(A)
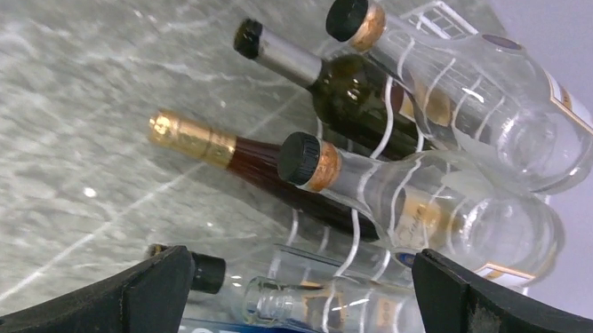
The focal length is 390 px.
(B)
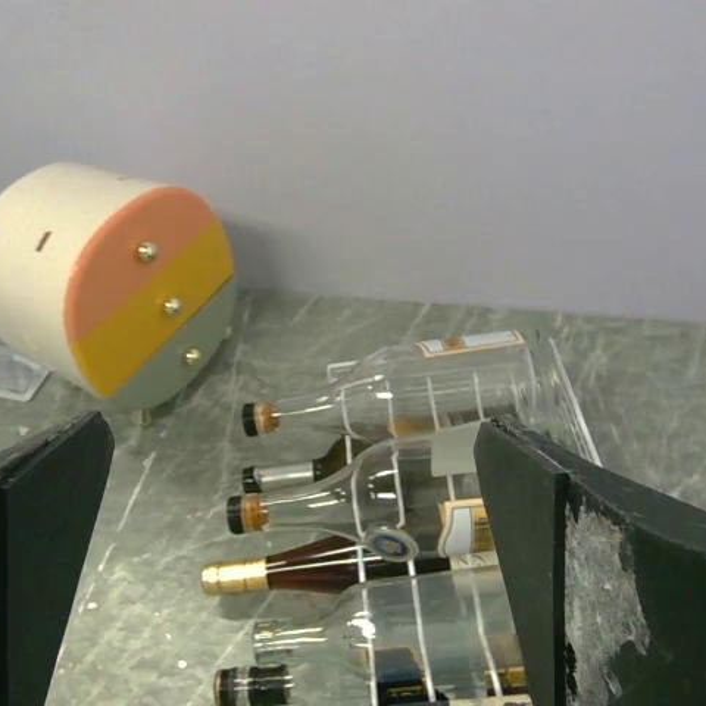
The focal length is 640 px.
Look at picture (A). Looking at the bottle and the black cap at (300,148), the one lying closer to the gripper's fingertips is the black cap.
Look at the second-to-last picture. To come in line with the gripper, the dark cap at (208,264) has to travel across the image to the right.
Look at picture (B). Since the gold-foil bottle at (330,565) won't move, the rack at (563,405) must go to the left in the image to meet it.
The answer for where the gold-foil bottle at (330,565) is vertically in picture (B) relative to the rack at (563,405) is down.
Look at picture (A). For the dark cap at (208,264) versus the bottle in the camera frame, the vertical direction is down.
